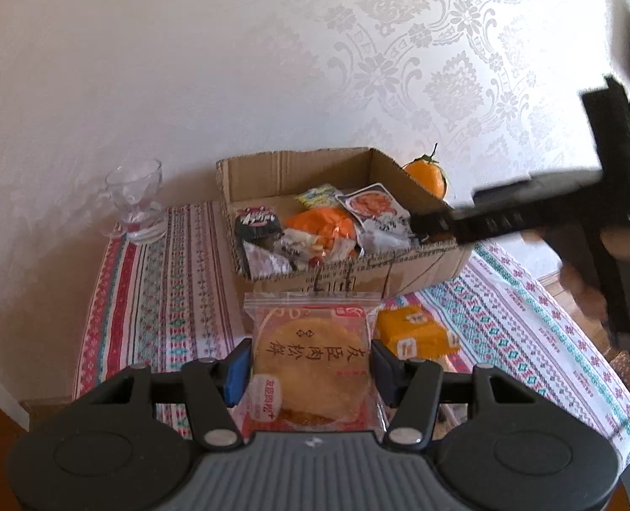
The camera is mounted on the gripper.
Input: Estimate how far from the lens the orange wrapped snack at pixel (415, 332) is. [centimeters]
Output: 23.0 cm
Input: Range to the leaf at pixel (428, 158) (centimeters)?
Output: 46.4 cm
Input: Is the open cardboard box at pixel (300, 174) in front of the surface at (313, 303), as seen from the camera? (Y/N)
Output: N
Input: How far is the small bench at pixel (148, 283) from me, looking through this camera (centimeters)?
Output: 31.6 cm
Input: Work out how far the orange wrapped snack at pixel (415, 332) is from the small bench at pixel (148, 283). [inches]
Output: 11.1 in
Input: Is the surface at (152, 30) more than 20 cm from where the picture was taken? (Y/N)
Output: Y
